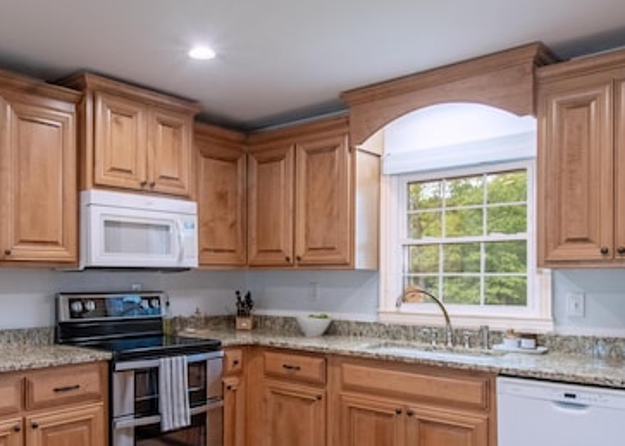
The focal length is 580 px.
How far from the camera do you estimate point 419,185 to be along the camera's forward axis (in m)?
3.92

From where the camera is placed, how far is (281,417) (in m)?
3.51

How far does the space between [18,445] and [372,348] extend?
1.89 meters

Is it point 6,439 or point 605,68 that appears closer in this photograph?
point 6,439

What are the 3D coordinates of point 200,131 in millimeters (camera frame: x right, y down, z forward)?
(-746, -596, 3857)

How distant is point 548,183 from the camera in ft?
9.73

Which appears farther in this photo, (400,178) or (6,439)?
(400,178)

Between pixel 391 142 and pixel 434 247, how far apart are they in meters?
0.74

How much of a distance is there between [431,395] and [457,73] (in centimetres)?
166

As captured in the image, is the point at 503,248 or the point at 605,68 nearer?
the point at 605,68

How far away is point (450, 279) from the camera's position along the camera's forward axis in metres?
3.72

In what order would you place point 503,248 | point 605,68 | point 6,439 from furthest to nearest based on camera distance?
point 503,248 → point 605,68 → point 6,439

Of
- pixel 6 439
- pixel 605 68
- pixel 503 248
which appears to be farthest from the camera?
pixel 503 248

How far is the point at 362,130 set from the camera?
3.63m

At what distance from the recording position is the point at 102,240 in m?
3.05

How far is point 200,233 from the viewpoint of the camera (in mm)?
3834

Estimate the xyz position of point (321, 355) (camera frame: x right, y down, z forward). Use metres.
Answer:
(0.04, 0.77, 3.37)

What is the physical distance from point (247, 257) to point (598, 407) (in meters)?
2.37

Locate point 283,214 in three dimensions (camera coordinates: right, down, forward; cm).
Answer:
(-21, -5, 398)

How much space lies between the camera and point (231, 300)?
440 centimetres

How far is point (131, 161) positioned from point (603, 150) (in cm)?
236

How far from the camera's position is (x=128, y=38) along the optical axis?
2.72 meters

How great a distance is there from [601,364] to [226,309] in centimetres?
251
